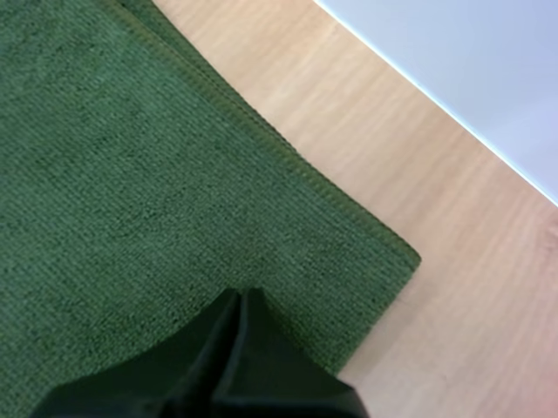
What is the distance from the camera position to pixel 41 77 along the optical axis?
0.123 meters

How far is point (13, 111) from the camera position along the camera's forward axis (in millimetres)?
120

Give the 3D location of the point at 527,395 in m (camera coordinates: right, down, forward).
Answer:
(0.090, 0.067, 0.123)

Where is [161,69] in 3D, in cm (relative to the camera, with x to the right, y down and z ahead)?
(-4.5, -5.4, 12.6)

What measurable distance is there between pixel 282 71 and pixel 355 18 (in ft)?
0.131

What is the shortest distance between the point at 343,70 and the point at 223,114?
0.055 m

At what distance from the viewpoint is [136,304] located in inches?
4.28

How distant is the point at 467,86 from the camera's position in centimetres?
14.2

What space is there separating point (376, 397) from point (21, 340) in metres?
0.118

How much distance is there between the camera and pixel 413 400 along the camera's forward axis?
11.9 centimetres

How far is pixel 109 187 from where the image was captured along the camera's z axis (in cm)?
11.6

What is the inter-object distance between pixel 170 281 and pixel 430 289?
9.5 centimetres

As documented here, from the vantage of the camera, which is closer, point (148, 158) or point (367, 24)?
point (148, 158)

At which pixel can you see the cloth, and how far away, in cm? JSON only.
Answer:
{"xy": [105, 183], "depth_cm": 11.7}

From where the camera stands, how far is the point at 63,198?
4.50 inches

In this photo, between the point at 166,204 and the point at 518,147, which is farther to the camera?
the point at 518,147

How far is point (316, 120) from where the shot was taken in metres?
0.136

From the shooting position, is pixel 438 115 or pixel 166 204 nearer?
pixel 166 204
